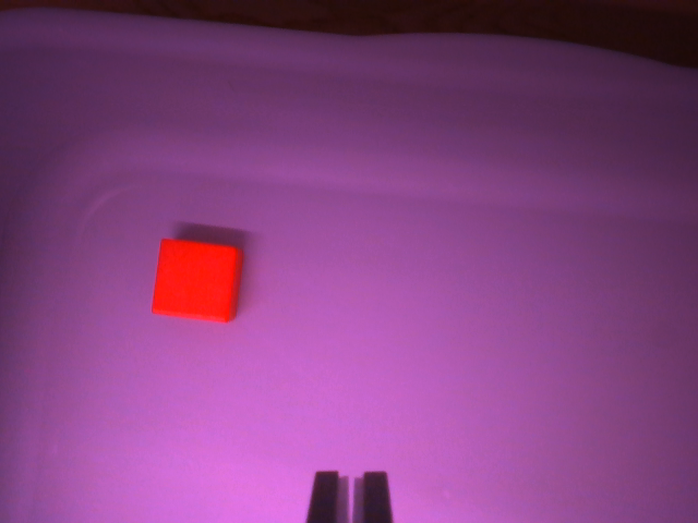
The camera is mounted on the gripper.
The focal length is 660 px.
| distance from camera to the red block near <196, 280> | 0.384 metres |
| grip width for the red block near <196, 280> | 0.047 metres |
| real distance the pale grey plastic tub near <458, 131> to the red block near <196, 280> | 0.170 metres |
